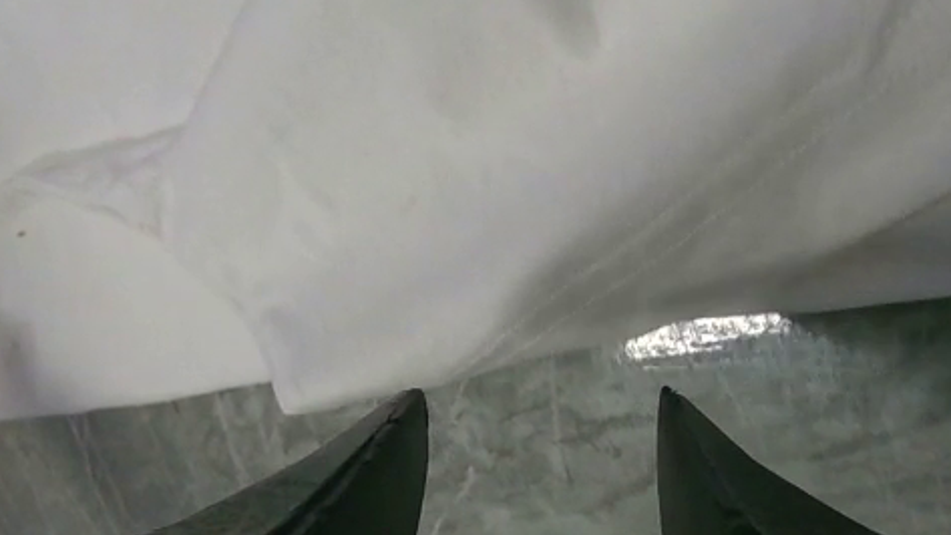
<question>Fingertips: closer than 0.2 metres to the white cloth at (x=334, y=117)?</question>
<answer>yes</answer>
